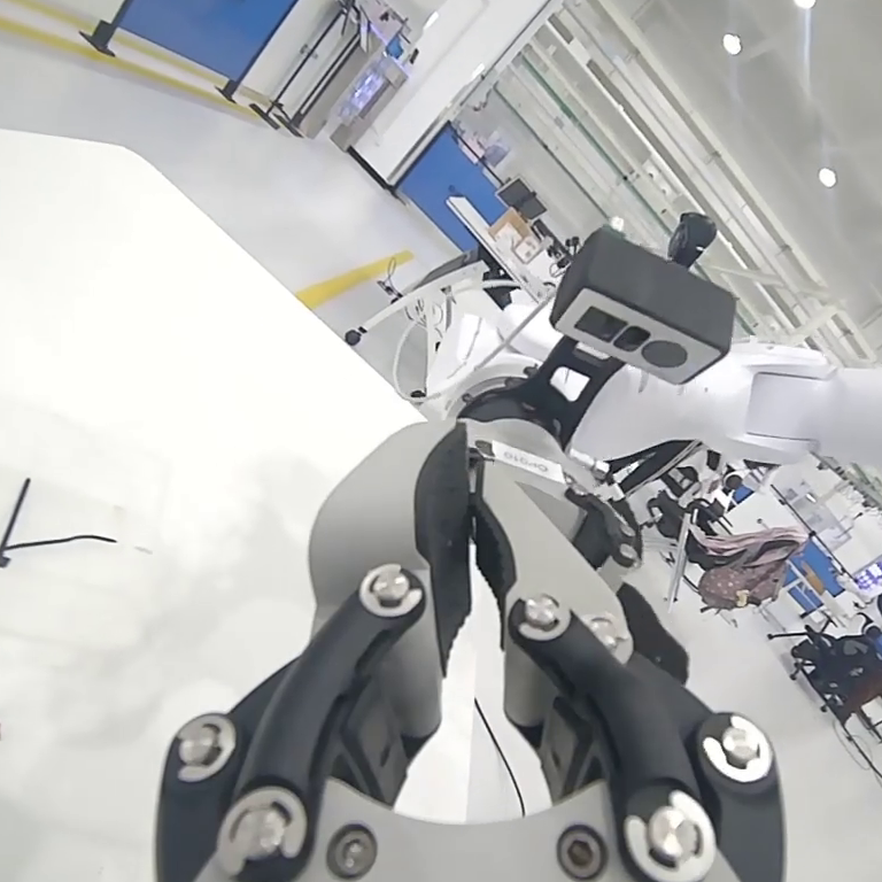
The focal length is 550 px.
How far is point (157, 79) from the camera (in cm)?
287.7
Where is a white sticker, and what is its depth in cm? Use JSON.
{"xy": [534, 467], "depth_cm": 24.6}
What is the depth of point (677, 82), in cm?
495.6
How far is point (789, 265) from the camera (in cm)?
547.0
